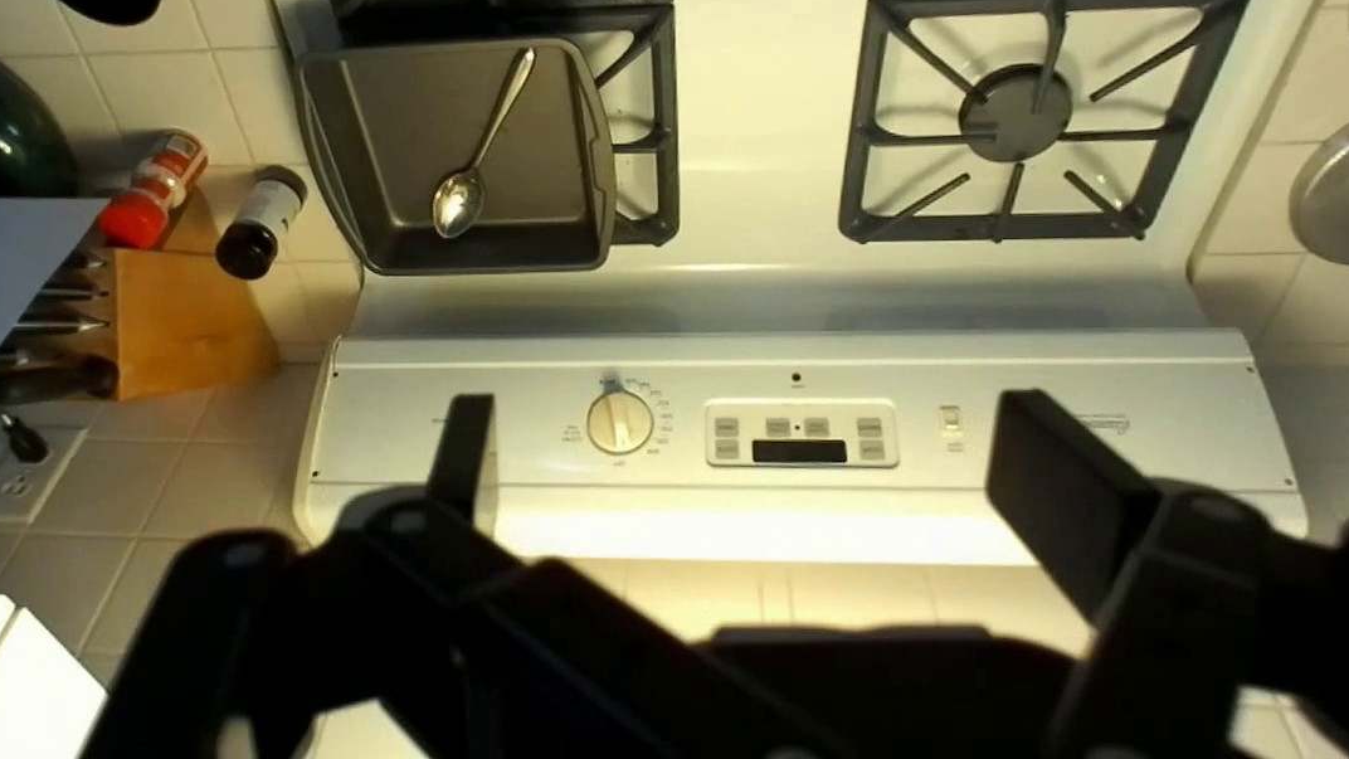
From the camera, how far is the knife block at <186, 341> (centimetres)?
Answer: About 80.9cm
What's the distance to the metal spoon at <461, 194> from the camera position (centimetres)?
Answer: About 79.9cm
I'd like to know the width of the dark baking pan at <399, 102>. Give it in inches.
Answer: About 9.4in
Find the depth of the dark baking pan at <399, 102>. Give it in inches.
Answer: About 29.5in
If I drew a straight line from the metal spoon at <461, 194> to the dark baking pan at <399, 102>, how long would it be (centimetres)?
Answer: About 9.5cm
